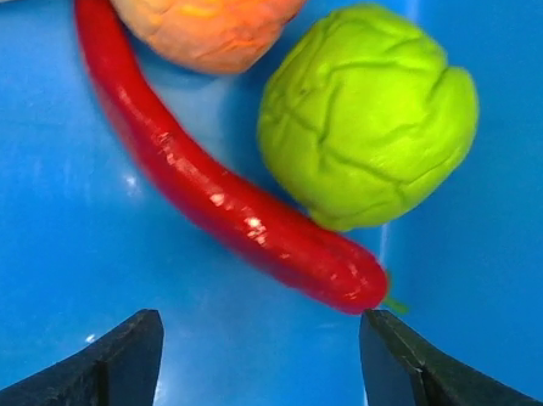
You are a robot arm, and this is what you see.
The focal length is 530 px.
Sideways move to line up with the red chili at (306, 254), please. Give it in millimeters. 14 mm to the right
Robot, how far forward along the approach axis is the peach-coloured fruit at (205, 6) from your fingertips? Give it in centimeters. 5 cm
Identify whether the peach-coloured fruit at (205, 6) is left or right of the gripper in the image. left
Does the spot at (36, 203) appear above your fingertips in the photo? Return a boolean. true
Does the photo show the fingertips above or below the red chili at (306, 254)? below
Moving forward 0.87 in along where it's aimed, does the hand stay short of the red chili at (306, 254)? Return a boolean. true
